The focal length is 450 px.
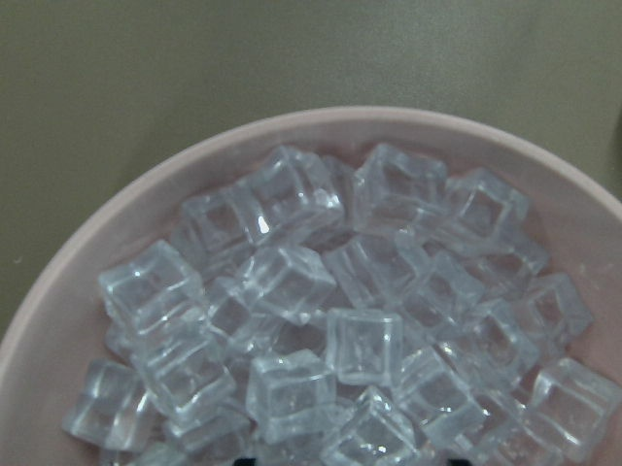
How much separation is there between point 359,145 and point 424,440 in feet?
0.335

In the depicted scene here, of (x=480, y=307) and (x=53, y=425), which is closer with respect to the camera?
(x=53, y=425)

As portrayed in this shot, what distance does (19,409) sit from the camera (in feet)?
0.392

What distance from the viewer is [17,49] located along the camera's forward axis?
0.649 ft

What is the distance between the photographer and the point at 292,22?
211mm

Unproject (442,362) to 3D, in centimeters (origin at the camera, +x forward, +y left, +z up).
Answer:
(15.1, -4.4, -4.4)

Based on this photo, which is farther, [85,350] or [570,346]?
[570,346]

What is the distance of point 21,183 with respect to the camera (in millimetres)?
198

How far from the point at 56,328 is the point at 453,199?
12.2 cm

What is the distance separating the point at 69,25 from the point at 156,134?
6.2 centimetres

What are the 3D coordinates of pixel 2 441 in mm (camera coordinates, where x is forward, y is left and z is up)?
(117, 82, -55)

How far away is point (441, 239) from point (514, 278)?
0.030 meters

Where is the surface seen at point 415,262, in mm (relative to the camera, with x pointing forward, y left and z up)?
(149, -34, -10)

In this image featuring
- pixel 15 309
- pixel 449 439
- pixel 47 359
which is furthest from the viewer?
pixel 15 309

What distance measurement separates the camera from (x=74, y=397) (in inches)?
5.24

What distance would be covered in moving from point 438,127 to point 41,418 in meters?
0.140

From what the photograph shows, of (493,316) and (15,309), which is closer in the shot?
(493,316)

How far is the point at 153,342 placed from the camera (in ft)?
0.448

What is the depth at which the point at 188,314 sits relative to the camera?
0.139 m

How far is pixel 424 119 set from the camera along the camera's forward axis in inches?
5.08

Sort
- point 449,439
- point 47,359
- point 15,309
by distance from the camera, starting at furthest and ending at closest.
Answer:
point 15,309
point 449,439
point 47,359

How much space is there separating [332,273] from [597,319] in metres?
0.092

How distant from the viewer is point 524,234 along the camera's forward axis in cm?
14.9
